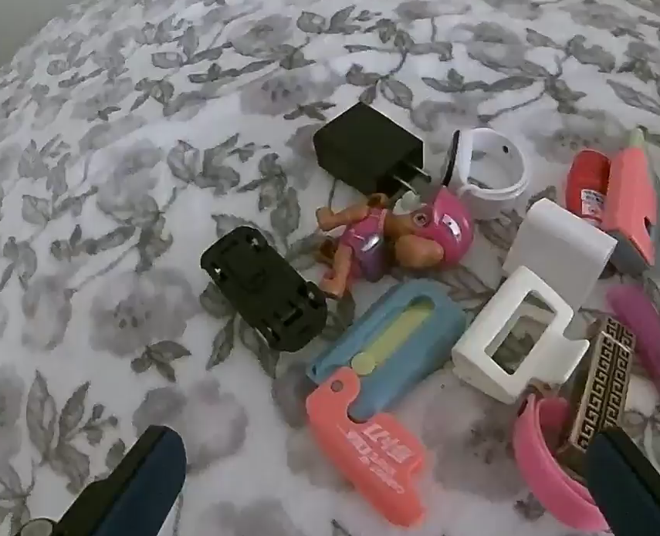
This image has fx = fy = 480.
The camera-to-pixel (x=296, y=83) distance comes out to 0.332m.
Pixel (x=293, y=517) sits 0.184m from the camera.
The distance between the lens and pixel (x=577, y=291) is 0.188m.
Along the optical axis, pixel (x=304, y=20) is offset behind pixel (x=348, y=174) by 0.134m.
